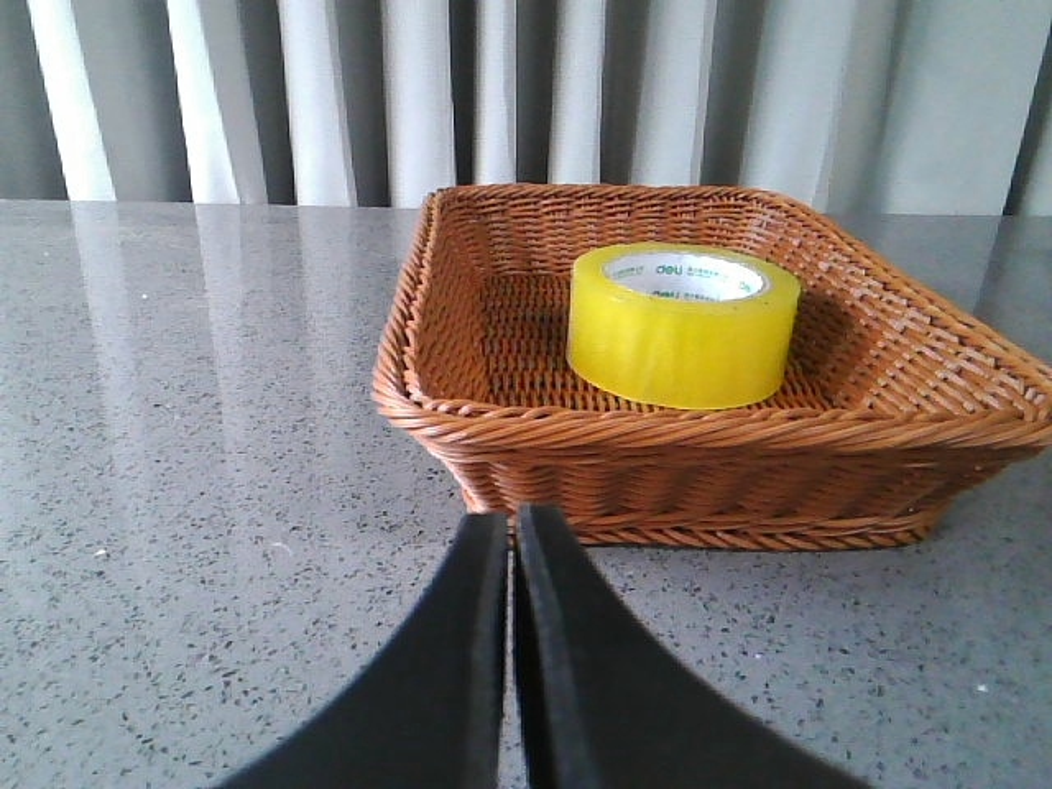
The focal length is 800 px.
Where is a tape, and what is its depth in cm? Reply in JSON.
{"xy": [678, 324], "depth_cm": 35.3}
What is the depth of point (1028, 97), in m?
0.729
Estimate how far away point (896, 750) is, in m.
0.219
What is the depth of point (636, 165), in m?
0.775
